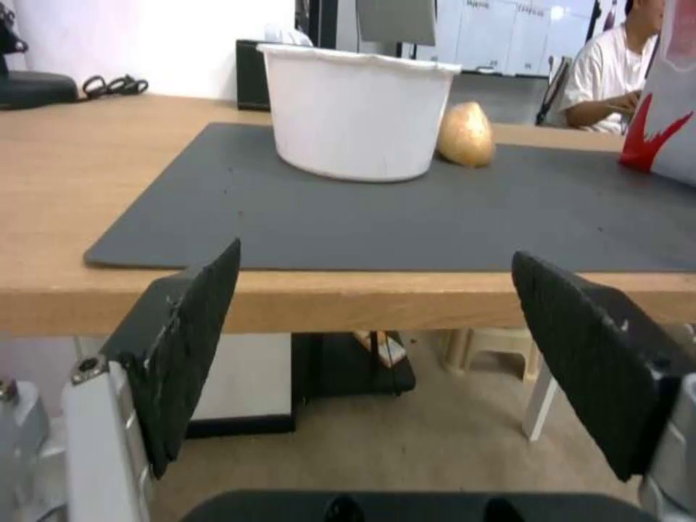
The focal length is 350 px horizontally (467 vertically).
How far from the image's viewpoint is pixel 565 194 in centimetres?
40.8

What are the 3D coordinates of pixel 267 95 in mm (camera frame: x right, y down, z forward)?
(-152, -237, 673)

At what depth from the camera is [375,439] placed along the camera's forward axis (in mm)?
1127

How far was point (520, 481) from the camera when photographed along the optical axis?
106.4 cm

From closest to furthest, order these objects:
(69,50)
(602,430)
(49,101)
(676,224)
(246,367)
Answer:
(602,430)
(676,224)
(49,101)
(69,50)
(246,367)

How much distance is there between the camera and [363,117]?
33.7 cm

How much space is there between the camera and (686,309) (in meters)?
0.265

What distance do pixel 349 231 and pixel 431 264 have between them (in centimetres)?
6.7

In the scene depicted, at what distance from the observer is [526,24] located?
2.822m

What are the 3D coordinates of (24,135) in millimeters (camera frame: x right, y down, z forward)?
(-373, -108, 404)

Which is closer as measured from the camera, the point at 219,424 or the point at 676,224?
the point at 676,224

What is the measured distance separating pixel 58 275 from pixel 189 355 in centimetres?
16.7

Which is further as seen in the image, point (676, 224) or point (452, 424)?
point (452, 424)

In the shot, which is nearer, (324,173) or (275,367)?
(324,173)

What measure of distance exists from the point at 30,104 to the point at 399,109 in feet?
1.905

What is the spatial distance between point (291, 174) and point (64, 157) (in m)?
0.232

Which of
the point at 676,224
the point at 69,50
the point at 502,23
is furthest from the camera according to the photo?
the point at 502,23

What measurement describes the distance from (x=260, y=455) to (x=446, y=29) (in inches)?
104.35

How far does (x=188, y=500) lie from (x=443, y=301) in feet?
3.147

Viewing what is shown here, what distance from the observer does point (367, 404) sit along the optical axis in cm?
123.3

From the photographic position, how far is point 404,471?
3.438 feet

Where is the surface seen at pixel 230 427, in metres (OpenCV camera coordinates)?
(-0.357, 0.382, 1.076)

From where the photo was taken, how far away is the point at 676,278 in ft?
0.878
